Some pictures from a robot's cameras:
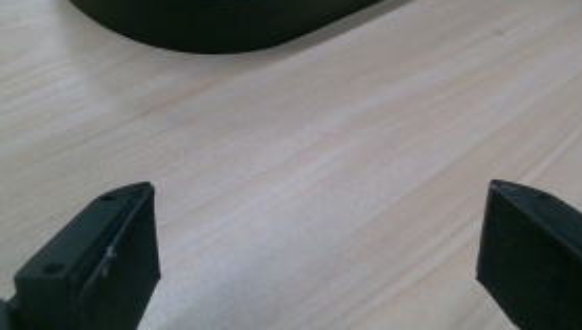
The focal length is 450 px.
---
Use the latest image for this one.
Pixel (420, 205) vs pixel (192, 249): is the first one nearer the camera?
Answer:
Nope.
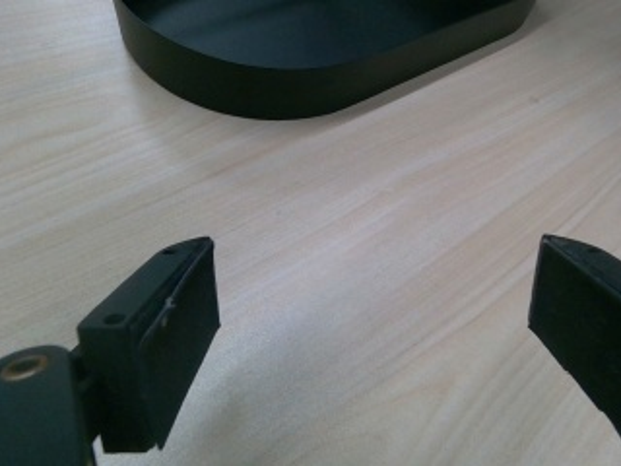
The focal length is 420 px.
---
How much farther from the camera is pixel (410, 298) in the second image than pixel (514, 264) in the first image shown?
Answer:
3.0 inches.
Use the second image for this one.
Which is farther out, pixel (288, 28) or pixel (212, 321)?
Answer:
Pixel (288, 28).
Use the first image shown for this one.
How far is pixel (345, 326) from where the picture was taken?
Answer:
5.7 inches.
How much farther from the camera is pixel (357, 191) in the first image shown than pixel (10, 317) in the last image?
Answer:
1.3 inches.
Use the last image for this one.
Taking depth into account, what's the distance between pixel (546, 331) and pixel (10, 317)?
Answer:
6.2 inches.
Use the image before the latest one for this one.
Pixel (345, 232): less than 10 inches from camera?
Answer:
Yep.
